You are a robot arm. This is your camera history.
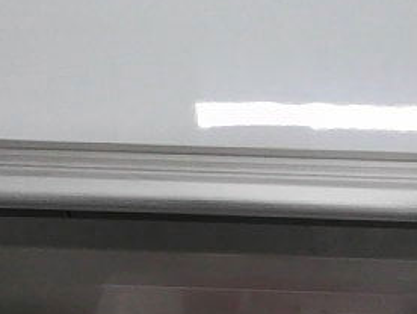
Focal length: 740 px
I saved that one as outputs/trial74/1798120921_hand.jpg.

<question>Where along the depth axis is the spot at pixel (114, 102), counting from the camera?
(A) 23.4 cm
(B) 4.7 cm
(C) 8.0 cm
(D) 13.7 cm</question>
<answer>(A)</answer>
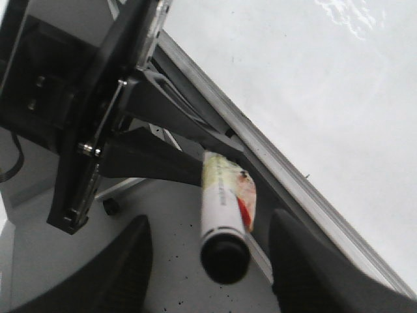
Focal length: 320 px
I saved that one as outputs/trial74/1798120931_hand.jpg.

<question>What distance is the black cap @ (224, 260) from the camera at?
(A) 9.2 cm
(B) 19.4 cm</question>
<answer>(A)</answer>
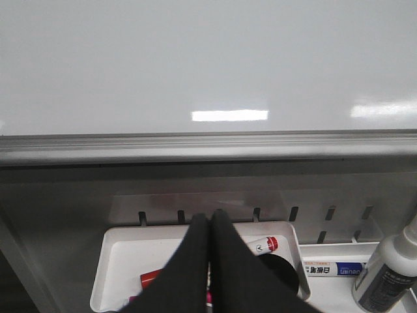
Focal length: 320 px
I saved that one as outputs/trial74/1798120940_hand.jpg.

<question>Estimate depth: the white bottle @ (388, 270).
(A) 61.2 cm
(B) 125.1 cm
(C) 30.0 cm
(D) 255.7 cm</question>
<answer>(C)</answer>
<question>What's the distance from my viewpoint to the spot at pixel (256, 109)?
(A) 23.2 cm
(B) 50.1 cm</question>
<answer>(A)</answer>
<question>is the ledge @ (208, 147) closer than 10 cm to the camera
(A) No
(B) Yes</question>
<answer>(A)</answer>
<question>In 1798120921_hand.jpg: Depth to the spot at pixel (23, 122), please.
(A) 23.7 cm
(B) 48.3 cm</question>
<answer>(A)</answer>
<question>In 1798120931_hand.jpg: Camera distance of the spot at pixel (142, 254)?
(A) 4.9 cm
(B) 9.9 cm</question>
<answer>(B)</answer>
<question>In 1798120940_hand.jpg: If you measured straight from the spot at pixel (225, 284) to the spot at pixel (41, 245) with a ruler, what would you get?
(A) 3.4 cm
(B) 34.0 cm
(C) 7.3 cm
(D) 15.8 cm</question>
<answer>(B)</answer>
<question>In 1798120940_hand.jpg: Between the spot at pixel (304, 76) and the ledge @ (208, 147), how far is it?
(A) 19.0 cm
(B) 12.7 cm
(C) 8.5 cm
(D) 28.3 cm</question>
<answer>(C)</answer>
